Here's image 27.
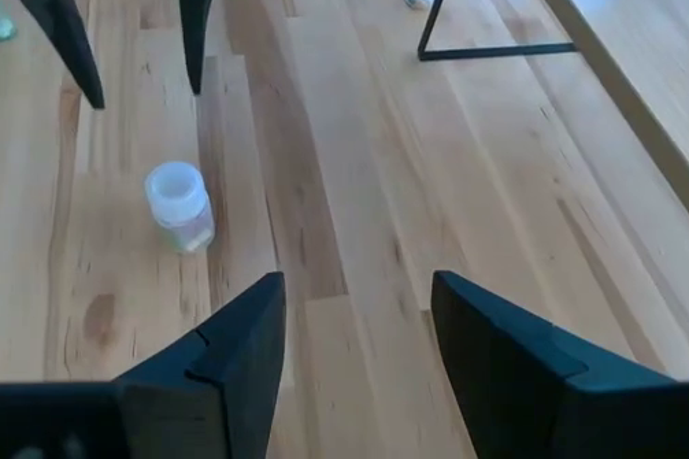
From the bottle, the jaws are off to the right as seen in the photo.
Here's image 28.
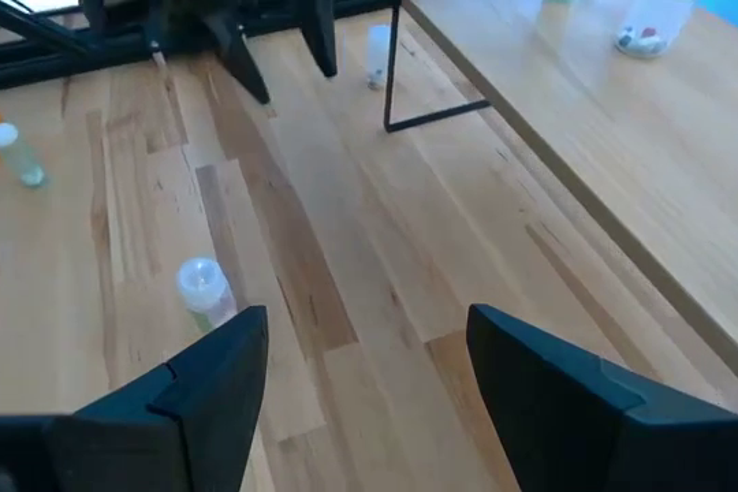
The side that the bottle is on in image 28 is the left.
